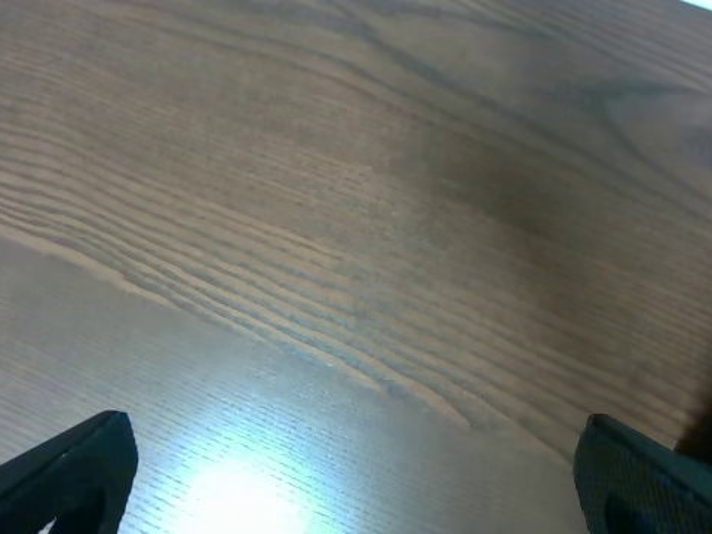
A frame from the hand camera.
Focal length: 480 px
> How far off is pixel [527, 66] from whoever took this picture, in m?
0.362
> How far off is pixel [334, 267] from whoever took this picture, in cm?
34.4
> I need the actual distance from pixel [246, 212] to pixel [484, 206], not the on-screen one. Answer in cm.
17.1
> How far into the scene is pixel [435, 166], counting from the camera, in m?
0.352
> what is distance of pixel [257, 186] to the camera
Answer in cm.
35.2
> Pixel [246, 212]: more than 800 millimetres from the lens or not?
no
